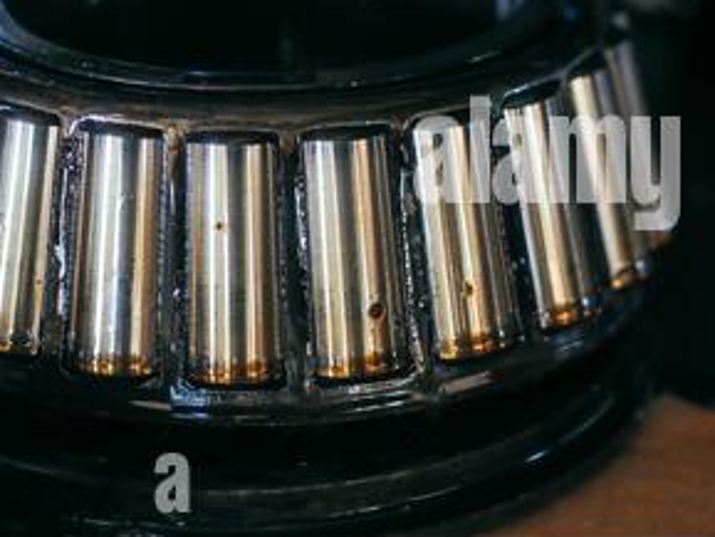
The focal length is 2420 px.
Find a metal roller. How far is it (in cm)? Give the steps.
Pixel: (117, 253)
Edge pixels: (112, 374), (122, 129)
Span in the image = √((122 - 112)² + (374 - 129)²) = 245 px
True span ≈ 3.4 cm
Distance = focal length × true span / span in the image = 2420 × 3.4 / 245 = 33.6 cm
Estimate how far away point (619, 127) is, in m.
0.367
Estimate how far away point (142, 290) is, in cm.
33.6
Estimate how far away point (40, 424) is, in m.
0.360
